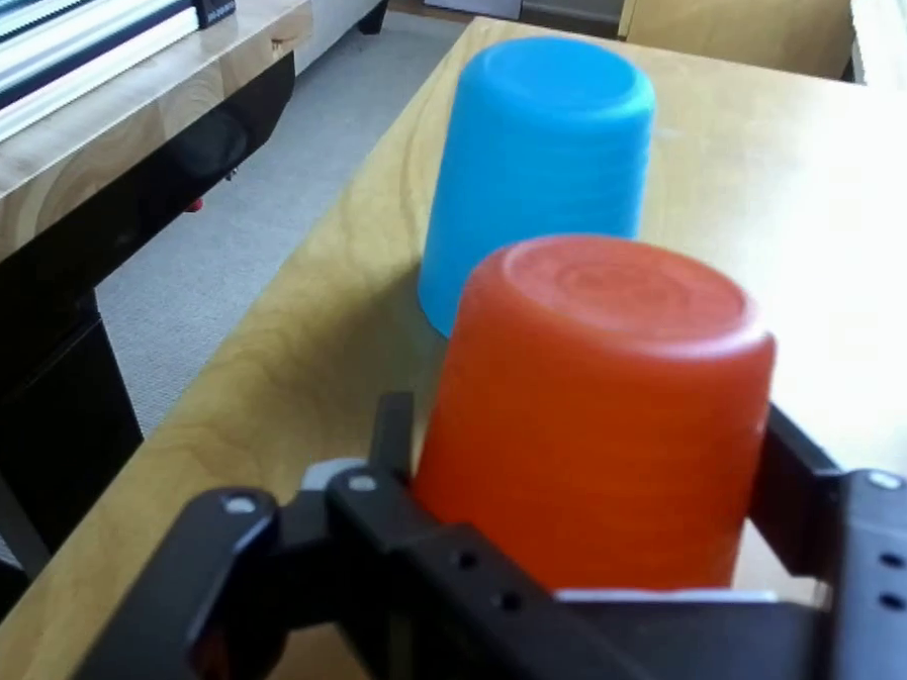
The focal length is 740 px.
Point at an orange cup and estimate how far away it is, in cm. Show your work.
Pixel: (598, 421)
Endpoints: (441, 378), (757, 455)
Apparent size = sqrt((757 - 441)^2 + (455 - 378)^2) = 325 px
Real size: about 5.8 cm
Distance from the camera = focal length * real size / apparent size = 740 * 5.8 / 325 = 13.2 cm
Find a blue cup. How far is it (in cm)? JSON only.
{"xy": [552, 108], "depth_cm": 19.5}
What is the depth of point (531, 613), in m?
0.08
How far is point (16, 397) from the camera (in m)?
0.41
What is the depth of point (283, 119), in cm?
194.7
